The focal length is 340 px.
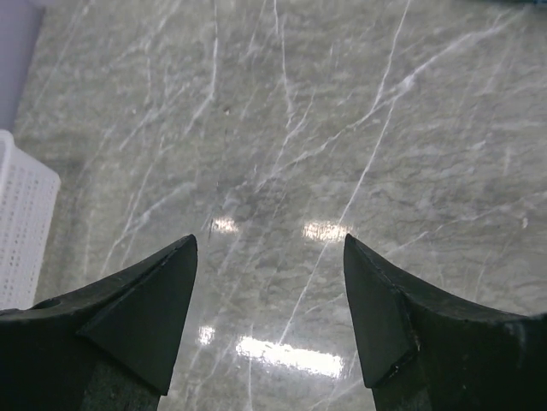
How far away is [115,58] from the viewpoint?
1.908 feet

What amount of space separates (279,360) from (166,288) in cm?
28.9

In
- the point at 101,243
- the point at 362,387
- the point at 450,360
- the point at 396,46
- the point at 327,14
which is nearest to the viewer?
the point at 450,360

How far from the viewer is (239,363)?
377mm

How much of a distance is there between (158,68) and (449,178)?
45.8 centimetres

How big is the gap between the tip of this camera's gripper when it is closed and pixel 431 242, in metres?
0.238

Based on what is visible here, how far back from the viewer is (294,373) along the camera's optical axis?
352 mm

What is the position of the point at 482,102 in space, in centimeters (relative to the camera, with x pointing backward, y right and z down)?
(-33.9, 20.6, -10.4)

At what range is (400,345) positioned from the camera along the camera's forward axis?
3.10 inches

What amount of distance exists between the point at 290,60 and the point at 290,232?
0.745 ft

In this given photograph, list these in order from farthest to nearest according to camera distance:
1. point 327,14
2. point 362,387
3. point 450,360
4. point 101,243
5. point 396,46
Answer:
point 101,243, point 327,14, point 396,46, point 362,387, point 450,360

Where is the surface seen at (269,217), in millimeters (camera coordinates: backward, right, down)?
(-402, -13, 15)

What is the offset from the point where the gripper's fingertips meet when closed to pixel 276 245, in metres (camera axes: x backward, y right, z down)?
(-0.242, 0.001, 0.029)

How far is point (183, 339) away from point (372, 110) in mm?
355

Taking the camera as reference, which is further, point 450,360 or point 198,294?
point 198,294

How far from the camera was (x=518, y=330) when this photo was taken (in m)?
0.042

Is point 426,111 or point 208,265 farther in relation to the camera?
point 208,265

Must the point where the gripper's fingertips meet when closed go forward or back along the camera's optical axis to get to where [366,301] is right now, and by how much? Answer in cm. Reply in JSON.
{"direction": "back", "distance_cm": 4.0}

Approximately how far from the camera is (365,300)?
110 mm

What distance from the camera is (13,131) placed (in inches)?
25.88

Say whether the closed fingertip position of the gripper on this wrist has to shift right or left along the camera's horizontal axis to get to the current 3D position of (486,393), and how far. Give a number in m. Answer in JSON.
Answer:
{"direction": "right", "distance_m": 0.037}

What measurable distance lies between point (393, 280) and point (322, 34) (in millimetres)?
413

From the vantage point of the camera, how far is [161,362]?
0.108m

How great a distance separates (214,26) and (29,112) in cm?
42.7

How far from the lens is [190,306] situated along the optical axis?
1.371 ft

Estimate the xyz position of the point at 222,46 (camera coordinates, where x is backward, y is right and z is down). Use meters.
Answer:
(-0.491, -0.085, -0.231)

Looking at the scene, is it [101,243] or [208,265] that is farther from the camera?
[101,243]
